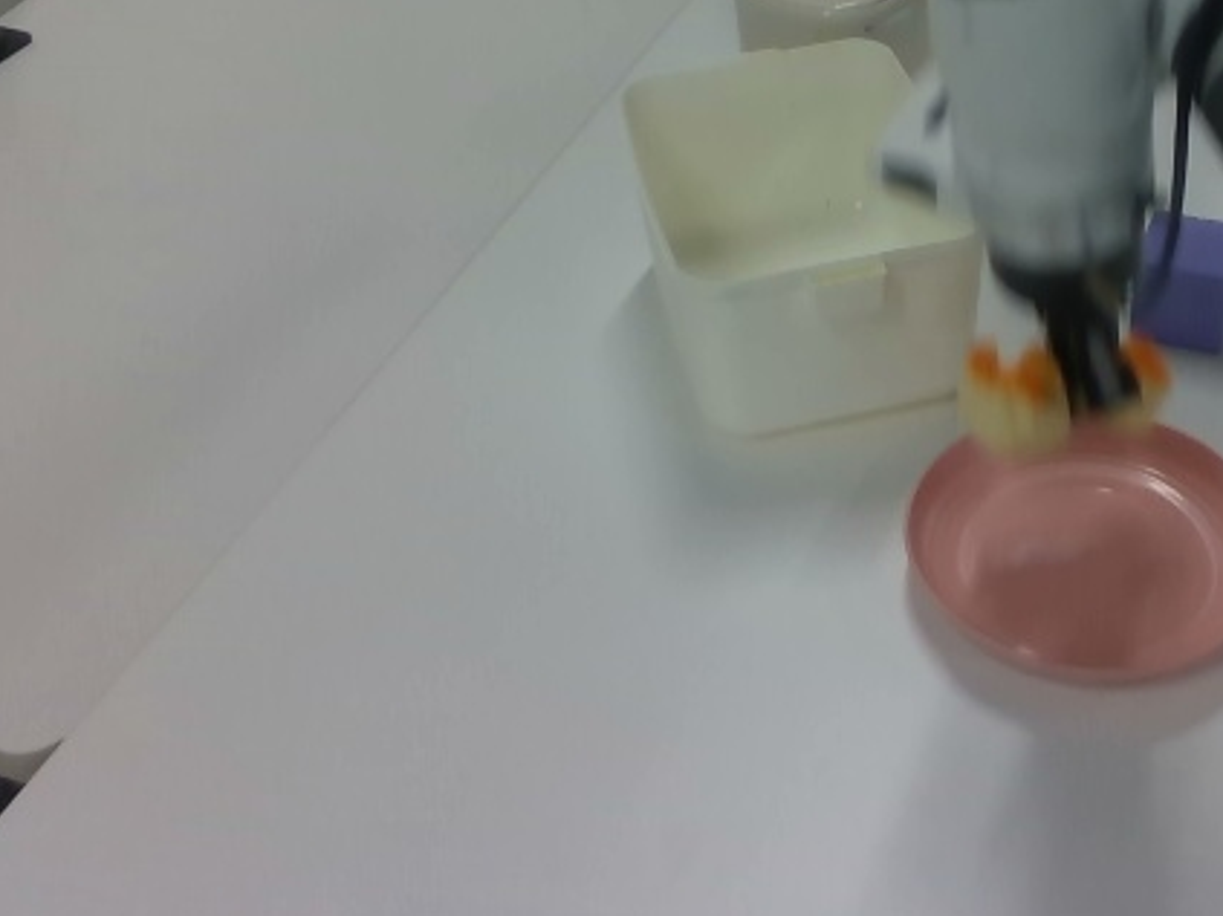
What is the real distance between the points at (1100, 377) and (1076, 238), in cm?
10.2
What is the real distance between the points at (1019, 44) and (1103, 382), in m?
0.23
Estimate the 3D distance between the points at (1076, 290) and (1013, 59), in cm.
16.6
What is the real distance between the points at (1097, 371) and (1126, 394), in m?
0.02
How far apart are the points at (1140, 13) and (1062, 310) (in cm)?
17.8
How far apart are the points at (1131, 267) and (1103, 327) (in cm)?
3.6
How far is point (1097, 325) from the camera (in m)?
0.83
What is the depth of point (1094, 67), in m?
0.68
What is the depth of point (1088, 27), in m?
0.67
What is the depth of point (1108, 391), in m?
0.83
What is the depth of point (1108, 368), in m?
0.84
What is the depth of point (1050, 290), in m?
0.81
